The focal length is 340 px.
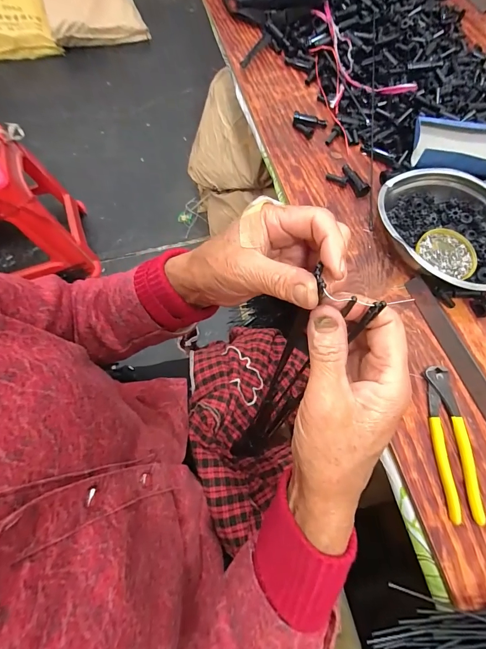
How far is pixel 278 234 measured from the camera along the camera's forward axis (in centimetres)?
22.3

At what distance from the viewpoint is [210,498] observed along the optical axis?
1.581 feet

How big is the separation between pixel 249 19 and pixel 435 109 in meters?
0.517

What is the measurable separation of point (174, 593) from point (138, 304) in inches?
9.22

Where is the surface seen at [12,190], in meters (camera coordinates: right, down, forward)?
(-0.654, -0.404, 0.965)

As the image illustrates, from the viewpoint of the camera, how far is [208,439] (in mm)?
522

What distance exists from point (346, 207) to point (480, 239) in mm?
209

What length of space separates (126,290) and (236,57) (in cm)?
69.3

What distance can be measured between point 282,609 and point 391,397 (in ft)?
0.490

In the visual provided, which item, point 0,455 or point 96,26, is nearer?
point 0,455

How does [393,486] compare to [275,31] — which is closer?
[393,486]

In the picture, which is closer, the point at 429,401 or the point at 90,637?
the point at 90,637

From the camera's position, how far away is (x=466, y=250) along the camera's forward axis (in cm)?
46.8

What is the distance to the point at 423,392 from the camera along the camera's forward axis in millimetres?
435

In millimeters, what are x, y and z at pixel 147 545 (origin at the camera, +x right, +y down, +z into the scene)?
(-71, 165, 303)

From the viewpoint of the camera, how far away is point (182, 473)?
434mm

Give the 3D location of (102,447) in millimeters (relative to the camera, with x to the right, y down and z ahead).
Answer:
(-99, 83, 272)

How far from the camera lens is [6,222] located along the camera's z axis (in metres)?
1.015

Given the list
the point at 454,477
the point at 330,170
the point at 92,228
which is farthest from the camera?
the point at 92,228

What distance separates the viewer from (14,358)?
0.226m

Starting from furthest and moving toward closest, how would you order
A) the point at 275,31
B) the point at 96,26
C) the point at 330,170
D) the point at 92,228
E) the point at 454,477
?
the point at 96,26, the point at 92,228, the point at 275,31, the point at 330,170, the point at 454,477

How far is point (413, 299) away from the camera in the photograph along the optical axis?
0.477 metres

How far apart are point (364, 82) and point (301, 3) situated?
25.2 cm
